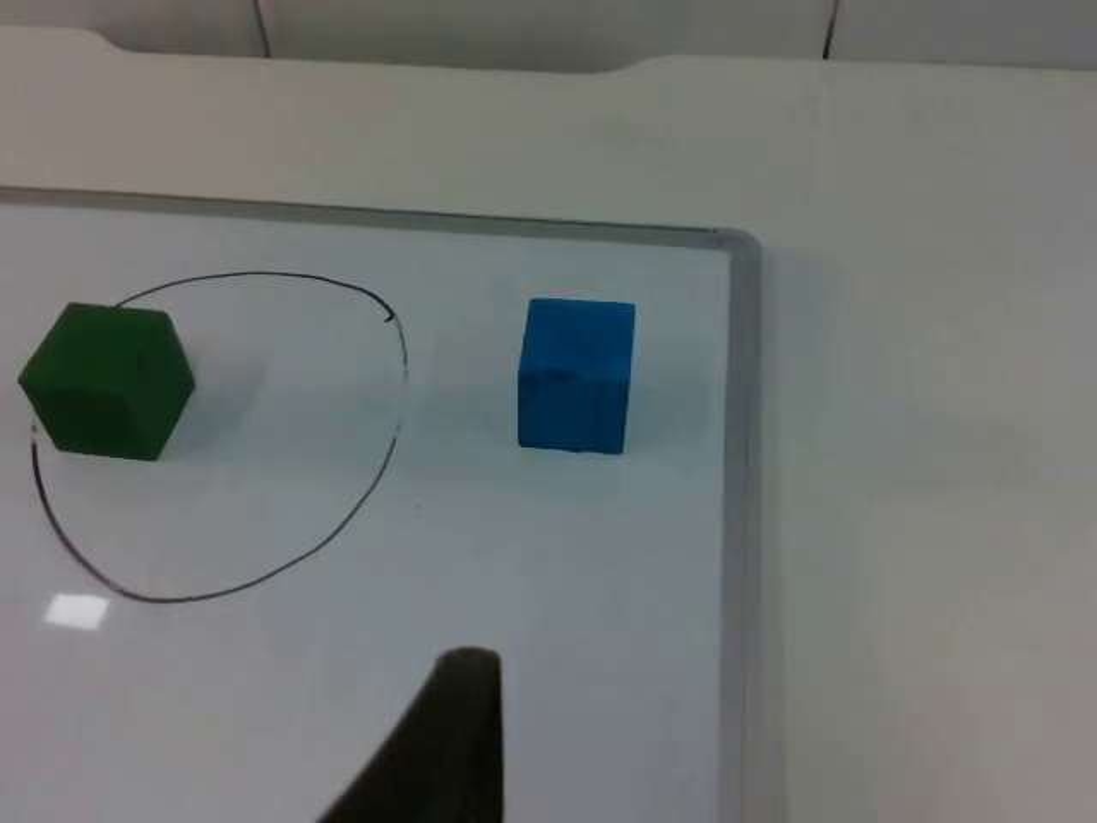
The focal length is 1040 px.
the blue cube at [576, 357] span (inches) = 2.7
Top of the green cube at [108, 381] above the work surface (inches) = 2.1
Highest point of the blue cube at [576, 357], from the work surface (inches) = 2.1
